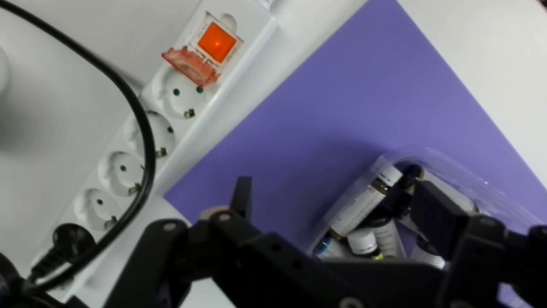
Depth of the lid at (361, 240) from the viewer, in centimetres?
It's about 25.7 cm away.
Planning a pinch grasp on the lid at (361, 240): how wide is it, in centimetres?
Looks like 2.1 cm.
